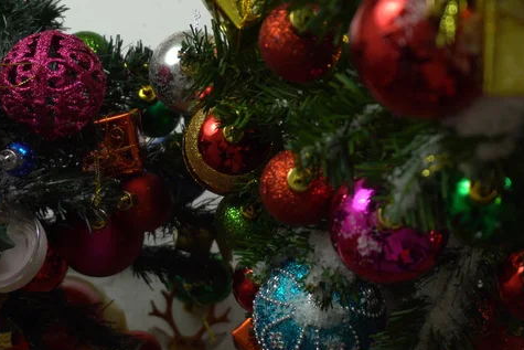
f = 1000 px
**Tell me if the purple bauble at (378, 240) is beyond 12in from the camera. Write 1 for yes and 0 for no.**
1

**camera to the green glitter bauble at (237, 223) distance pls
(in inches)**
Approx. 26.1in.

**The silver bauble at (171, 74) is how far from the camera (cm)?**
Approx. 66.6cm.

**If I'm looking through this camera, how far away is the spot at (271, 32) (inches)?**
Approx. 20.4in.

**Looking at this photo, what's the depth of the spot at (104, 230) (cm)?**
Approx. 67.5cm.

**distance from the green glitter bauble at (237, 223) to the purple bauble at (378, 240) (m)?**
Approx. 0.177m.

